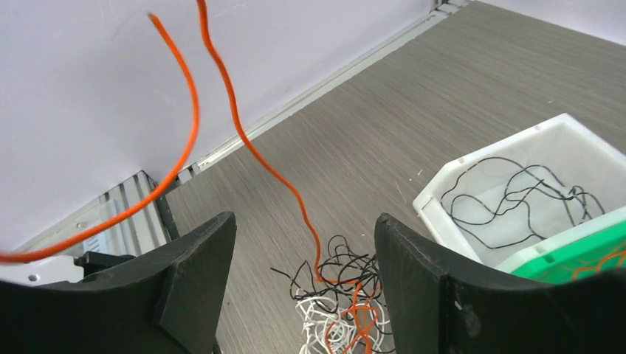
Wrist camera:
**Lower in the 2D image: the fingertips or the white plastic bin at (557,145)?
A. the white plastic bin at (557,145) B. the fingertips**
B

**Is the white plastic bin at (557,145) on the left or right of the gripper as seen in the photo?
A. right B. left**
A

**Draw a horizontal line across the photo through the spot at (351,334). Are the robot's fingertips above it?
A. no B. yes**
B

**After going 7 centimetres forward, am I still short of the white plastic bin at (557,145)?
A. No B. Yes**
B

